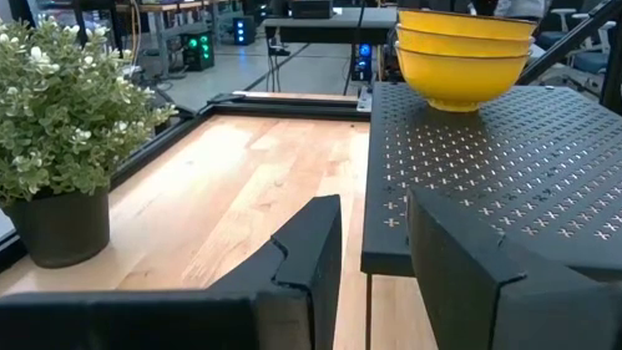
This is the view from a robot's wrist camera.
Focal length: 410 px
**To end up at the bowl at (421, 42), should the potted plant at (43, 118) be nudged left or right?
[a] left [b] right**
b

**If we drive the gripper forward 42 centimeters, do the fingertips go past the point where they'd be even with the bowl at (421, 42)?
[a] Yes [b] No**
a

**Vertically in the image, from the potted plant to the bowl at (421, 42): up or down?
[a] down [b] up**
b

